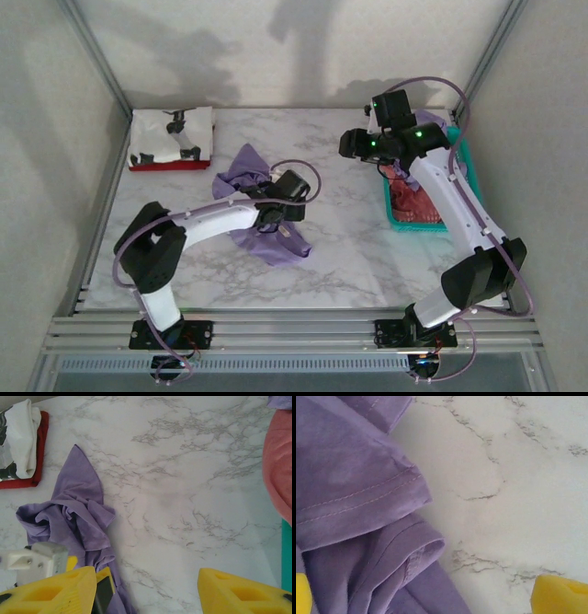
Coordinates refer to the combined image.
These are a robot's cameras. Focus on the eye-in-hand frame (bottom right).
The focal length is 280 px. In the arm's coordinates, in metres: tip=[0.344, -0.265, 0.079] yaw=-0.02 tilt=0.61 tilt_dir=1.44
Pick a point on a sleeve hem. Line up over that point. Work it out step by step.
Sleeve hem: pixel (361, 499)
Where the gripper would land: (414, 570)
Offset right in the picture: about -0.026 m
Offset up in the picture: about 0.034 m
Picture right, in the arm's axes = (cos(yaw), sin(yaw)) = (cos(-0.02), sin(-0.02)) = (1.000, -0.020)
Picture up, in the arm's axes = (-sin(yaw), cos(yaw)) = (0.020, 1.000)
Move = offset right * picture right + offset up * picture up = -0.026 * (1.000, -0.020) + 0.034 * (0.020, 1.000) = (-0.025, 0.035) m
Target = tip + move = (0.344, -0.265) + (-0.025, 0.035) = (0.319, -0.230) m
Distance to move = sqrt((-0.025)^2 + 0.035^2) = 0.043 m
Lined up before the move (within 0.02 m)? 0.043 >= 0.02, so no
